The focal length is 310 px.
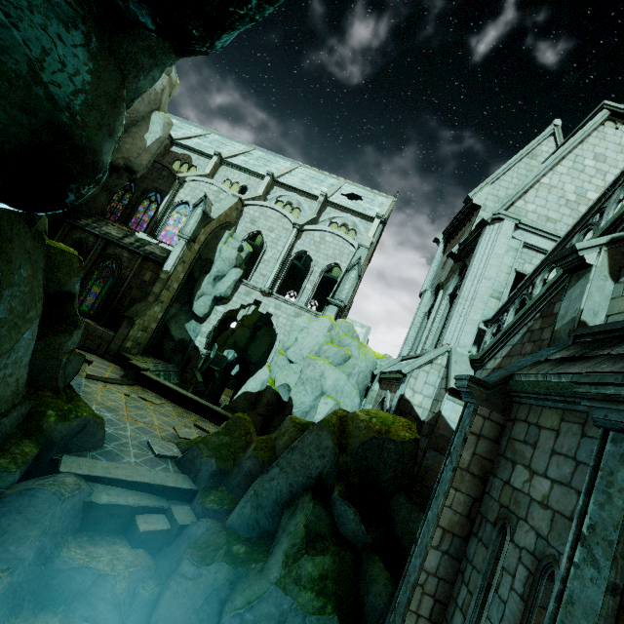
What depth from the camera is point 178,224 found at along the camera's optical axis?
4541cm

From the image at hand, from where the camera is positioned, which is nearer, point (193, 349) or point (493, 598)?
point (493, 598)

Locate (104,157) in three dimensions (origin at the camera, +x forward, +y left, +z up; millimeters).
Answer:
(5160, 3427, 2556)

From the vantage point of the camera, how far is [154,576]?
7.41 m

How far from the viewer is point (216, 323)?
2580 centimetres

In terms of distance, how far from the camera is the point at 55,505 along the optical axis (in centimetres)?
659

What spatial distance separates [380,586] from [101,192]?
30.1 meters

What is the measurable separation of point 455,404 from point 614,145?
12121 millimetres

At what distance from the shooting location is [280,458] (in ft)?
26.9

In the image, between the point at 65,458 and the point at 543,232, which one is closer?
the point at 65,458

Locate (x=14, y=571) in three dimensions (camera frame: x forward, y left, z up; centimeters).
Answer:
(598, 571, -498)

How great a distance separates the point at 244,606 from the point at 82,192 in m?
7.92

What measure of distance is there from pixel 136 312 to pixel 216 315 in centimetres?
635

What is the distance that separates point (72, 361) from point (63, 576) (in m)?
5.69

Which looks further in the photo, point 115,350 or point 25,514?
point 115,350

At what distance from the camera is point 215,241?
2562 cm

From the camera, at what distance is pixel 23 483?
722 cm

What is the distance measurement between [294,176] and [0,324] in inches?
1262

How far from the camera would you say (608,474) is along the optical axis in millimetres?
2822

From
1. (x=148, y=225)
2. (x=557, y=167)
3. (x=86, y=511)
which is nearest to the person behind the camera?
(x=86, y=511)

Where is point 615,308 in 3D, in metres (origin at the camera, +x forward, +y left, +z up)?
(5.62, -5.47, 0.06)

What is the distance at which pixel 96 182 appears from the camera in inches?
203

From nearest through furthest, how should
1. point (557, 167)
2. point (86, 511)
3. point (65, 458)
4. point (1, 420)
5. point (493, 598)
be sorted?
point (493, 598) → point (1, 420) → point (86, 511) → point (65, 458) → point (557, 167)
